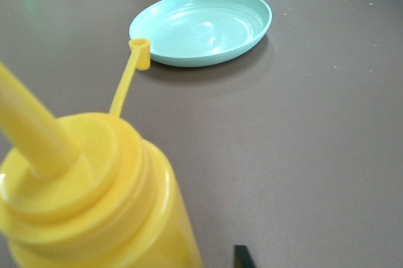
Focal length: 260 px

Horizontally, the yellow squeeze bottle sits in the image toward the left.
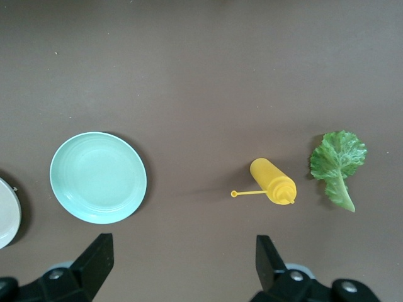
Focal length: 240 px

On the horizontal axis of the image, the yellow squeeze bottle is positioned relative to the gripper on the right.
